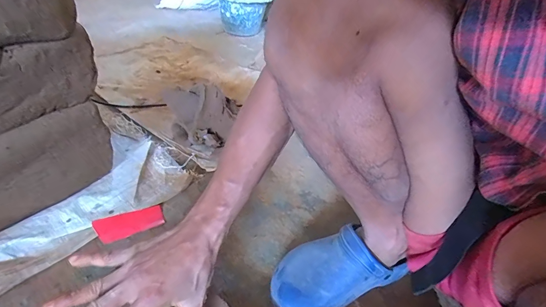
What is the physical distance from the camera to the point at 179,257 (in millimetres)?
347

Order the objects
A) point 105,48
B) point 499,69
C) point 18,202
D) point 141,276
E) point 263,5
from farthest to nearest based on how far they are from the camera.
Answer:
1. point 263,5
2. point 105,48
3. point 18,202
4. point 141,276
5. point 499,69

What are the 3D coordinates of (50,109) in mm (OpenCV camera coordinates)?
(-341, -68, 466)

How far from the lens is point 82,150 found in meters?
0.53

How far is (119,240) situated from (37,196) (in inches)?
6.04

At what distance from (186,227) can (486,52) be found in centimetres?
33.9

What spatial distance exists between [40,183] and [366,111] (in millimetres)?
527

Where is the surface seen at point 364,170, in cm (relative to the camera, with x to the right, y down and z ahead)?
(8.4, 1.6, 28.0)

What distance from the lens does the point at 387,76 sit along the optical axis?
0.701 ft

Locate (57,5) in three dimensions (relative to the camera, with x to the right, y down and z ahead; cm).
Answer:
(-27.7, -19.1, 39.1)

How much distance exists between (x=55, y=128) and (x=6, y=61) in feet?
0.42

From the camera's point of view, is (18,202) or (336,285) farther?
(18,202)

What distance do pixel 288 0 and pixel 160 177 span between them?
508mm

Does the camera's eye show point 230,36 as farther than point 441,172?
Yes

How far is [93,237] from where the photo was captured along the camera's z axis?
20.04 inches

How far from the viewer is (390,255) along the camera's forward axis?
0.45m

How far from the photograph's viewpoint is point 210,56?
110.9cm

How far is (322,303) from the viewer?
16.63 inches

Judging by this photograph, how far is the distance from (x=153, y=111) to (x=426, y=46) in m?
0.75

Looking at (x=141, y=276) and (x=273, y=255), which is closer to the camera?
(x=141, y=276)

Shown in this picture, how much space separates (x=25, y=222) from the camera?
19.51 inches

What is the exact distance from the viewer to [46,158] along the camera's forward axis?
1.583 ft

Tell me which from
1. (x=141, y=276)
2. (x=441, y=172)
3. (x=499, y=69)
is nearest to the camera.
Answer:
(x=499, y=69)
